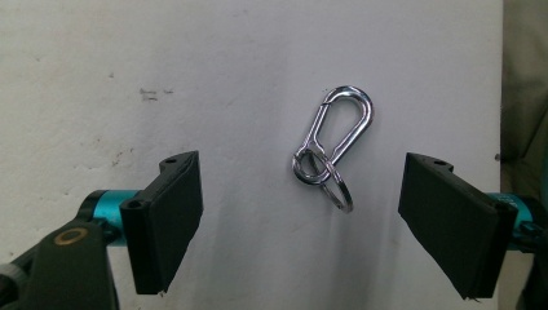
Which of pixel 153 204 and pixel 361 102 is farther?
pixel 361 102

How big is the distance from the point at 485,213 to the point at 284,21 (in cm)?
11.4

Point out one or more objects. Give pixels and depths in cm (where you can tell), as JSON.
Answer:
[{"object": "small split ring", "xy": [332, 187]}, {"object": "silver carabiner clip", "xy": [336, 133], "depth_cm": 12.9}]

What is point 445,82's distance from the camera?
131mm

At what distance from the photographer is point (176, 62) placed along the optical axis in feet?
0.438

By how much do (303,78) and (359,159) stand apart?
0.046 metres

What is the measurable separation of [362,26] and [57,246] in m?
0.141

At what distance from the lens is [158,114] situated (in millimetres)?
131

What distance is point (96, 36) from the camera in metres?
0.135

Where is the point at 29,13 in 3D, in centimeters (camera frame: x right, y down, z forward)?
(-12.0, -7.0, 13.7)

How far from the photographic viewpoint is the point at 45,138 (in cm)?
13.1

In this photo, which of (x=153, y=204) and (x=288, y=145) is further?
(x=288, y=145)

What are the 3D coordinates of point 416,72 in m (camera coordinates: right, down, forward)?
(0.067, -0.039, 0.132)

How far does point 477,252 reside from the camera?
0.067 m

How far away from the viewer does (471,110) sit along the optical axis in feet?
0.426

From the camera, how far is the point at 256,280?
0.404 feet

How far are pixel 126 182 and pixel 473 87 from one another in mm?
168

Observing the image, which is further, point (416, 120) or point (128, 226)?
point (416, 120)
